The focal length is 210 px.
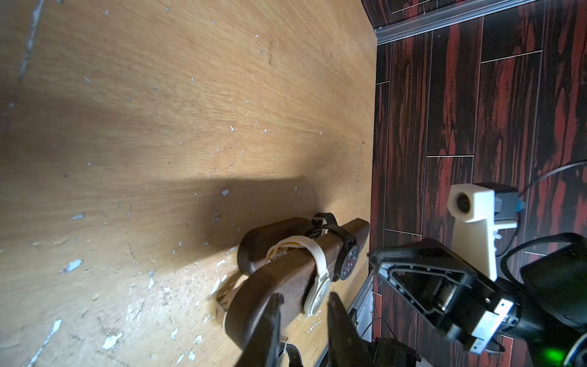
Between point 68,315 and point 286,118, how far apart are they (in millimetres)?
240

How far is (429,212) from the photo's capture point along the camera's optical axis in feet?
2.030

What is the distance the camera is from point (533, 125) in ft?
1.630

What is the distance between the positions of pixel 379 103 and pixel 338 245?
59.9 centimetres

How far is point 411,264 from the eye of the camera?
0.208 m

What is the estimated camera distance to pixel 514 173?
51.9 centimetres

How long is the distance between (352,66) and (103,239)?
49.4 centimetres

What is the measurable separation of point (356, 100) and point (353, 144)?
9.8 cm

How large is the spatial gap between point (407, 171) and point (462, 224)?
0.466m

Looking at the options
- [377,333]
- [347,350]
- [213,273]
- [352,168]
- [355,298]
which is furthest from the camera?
[377,333]

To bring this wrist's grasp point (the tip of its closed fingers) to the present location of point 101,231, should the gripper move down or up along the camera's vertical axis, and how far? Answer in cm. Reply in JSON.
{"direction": "up", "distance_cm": 2.5}

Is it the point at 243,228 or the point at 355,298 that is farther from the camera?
the point at 355,298

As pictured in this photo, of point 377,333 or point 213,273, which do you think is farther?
point 377,333

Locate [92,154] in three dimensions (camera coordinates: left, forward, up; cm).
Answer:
(11.9, 11.7, 1.7)

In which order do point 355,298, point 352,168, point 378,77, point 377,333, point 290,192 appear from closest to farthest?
1. point 290,192
2. point 352,168
3. point 355,298
4. point 378,77
5. point 377,333

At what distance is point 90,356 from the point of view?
0.121 metres

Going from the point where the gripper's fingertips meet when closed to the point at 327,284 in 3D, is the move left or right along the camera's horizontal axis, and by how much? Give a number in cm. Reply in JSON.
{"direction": "right", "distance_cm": 2.3}

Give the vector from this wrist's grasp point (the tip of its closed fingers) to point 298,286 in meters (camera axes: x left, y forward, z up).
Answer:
(0.002, 0.053, -0.017)

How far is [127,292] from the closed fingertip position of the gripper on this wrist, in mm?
121

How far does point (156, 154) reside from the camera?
0.471 ft

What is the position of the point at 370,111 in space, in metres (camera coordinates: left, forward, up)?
(-0.202, 0.598, 0.203)

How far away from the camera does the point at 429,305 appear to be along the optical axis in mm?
207

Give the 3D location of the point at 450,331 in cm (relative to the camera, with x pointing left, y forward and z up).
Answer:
(-14.5, 19.9, -13.3)

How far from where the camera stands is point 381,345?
16.85 inches

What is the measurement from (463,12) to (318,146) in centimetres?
57.2

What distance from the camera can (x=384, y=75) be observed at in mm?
662
